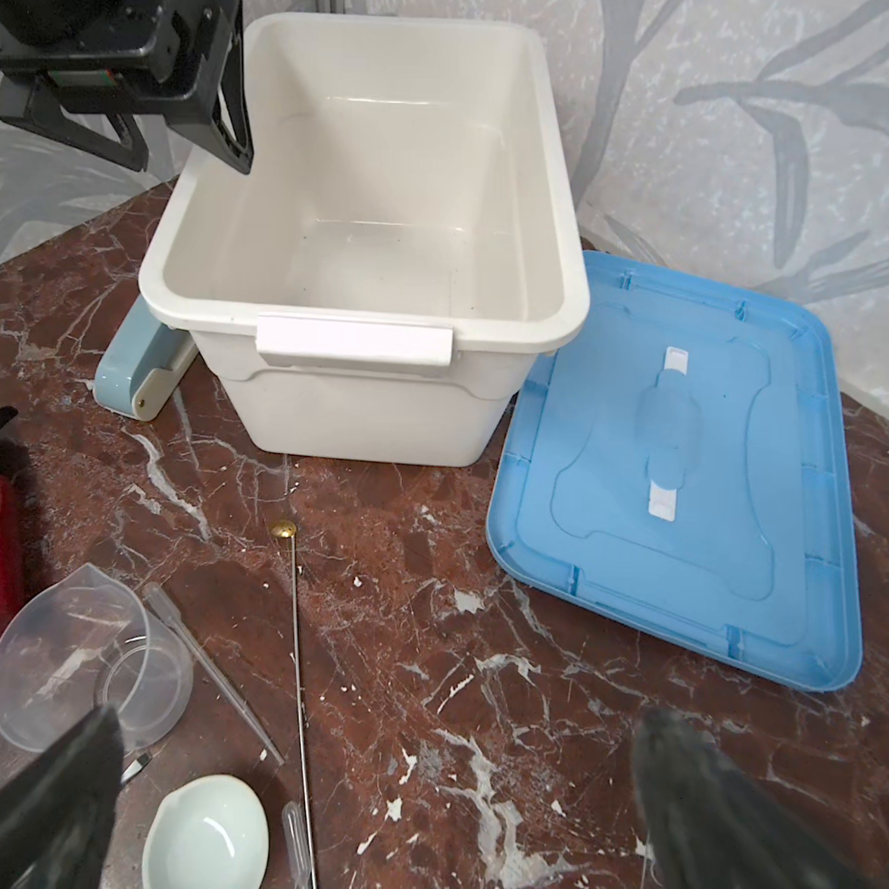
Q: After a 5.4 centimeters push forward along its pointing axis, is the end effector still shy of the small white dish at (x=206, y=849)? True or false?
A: true
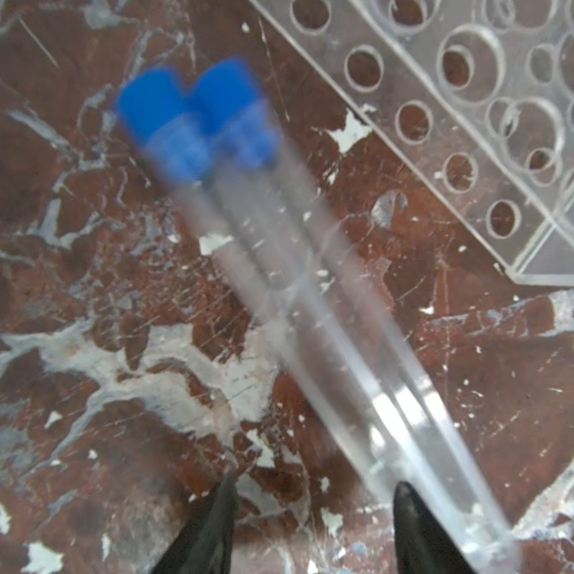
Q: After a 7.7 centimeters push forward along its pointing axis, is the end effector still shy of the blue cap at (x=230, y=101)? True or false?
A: false
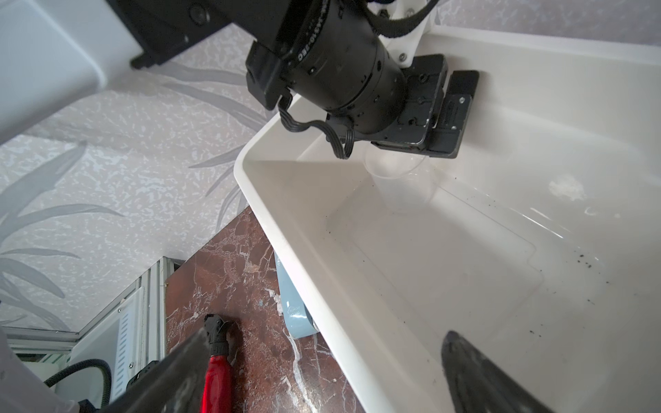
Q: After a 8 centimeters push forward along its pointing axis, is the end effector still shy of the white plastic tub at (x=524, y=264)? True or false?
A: true
